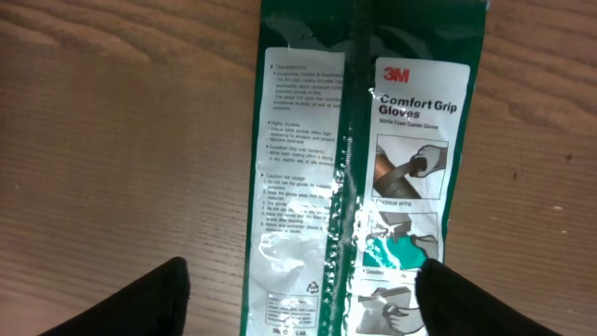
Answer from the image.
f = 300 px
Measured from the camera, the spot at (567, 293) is 8.4 inches away.
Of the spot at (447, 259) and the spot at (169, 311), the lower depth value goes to the spot at (169, 311).
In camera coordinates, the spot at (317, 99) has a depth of 7.3 inches.
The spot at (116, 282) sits 8.4 inches from the camera.
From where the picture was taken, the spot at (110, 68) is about 7.8 inches away.
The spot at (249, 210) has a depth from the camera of 7.9 inches.
